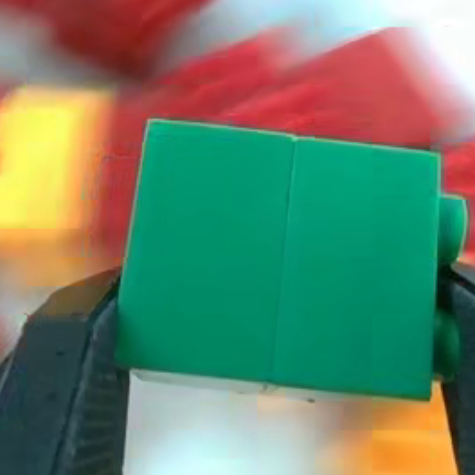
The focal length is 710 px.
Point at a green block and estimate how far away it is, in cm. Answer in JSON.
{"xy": [294, 258], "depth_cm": 8.7}
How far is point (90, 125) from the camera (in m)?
0.138
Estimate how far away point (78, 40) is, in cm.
16.1
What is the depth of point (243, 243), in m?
0.087
